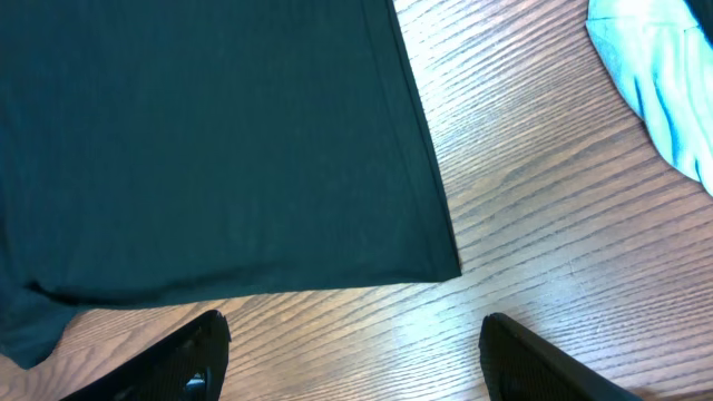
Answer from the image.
- The cloth at pixel (652, 45) closer than 7.1 in to the fingertips? Yes or no?
- No
- The dark fabric at pixel (218, 167) closer than 20 in to the fingertips? Yes or no?
- Yes
